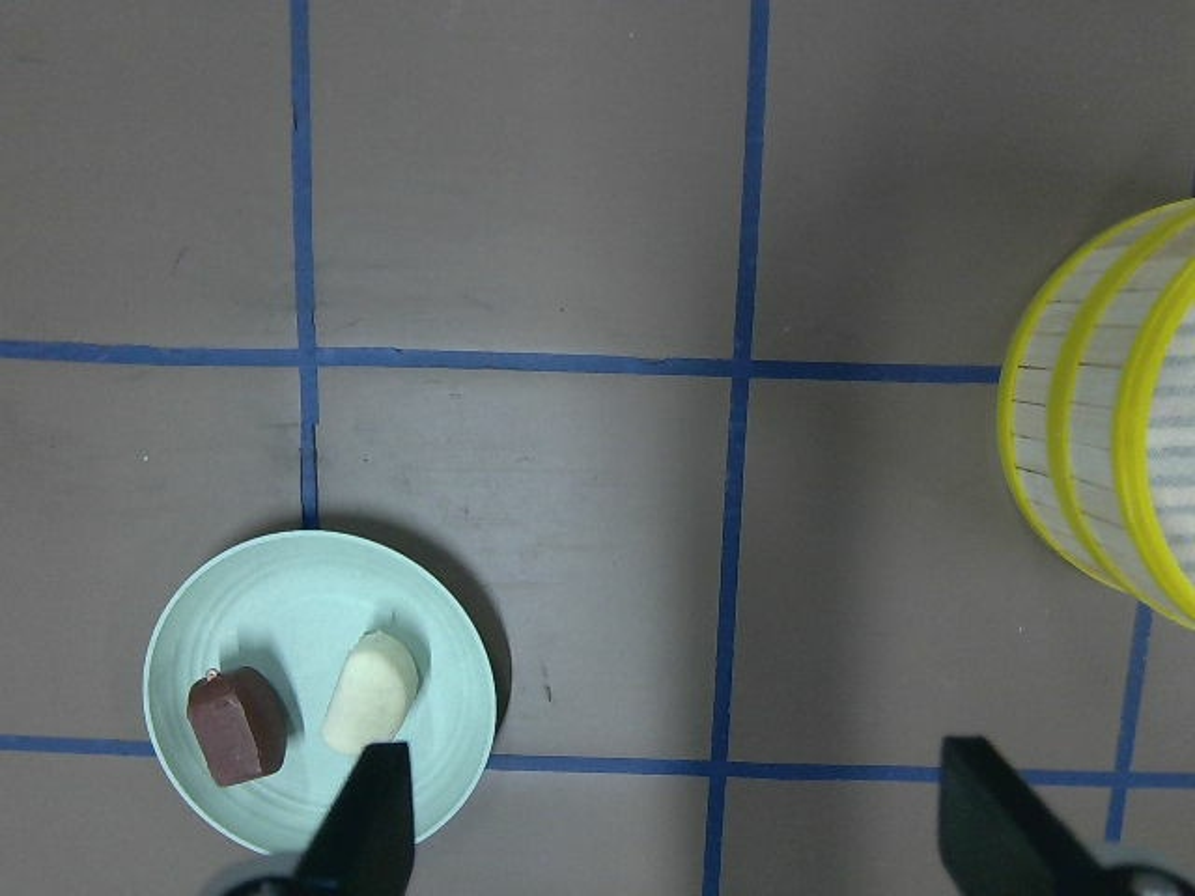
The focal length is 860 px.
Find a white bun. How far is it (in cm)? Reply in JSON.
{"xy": [370, 689], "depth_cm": 46.5}
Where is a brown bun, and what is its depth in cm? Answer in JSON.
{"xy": [236, 725], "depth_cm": 46.5}
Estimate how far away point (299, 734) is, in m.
0.508
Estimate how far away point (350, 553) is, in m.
0.482
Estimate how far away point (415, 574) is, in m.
0.473
